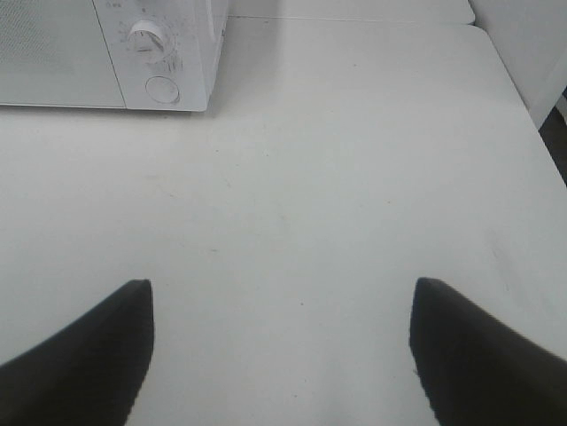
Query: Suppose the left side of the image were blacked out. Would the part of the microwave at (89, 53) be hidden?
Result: yes
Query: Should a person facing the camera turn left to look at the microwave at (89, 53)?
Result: no
